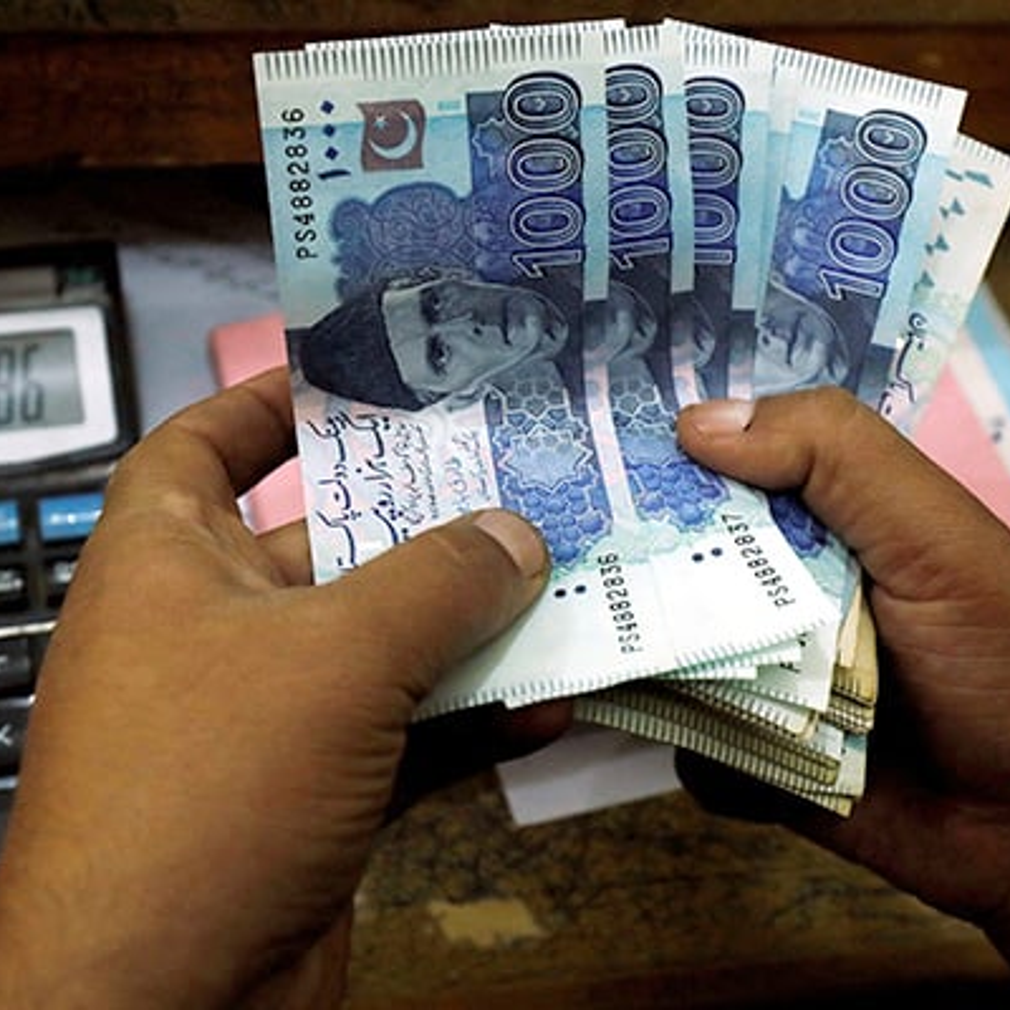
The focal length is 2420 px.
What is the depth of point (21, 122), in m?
0.552
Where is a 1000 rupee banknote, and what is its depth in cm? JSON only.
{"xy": [463, 332], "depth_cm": 50.2}
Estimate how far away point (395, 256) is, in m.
0.491
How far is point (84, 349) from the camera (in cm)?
57.3
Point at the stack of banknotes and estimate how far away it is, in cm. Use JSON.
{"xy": [612, 319], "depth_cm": 50.7}
